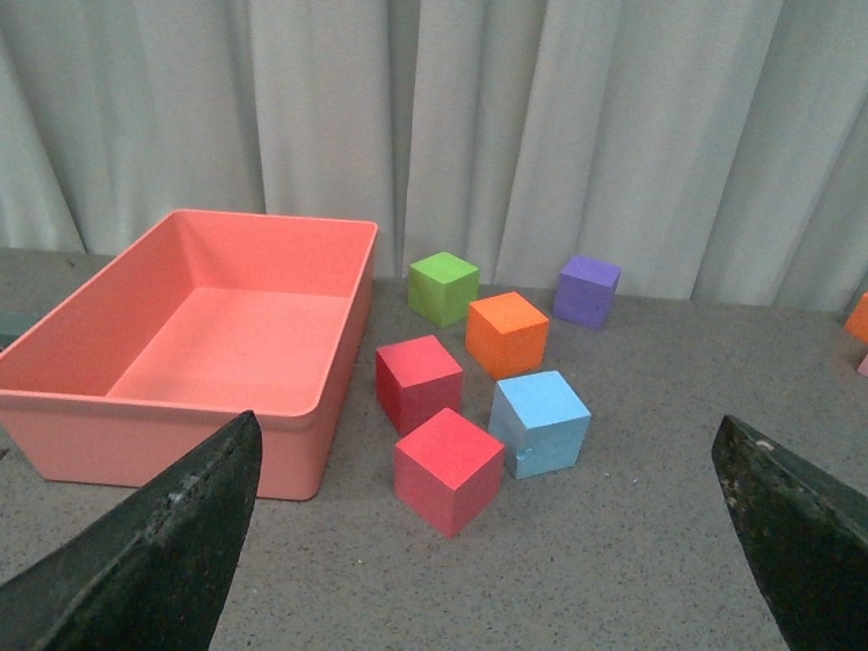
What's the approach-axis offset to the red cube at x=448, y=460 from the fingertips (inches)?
Around 8.3 inches to go.

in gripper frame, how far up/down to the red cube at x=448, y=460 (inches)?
Move 8.1 inches down.

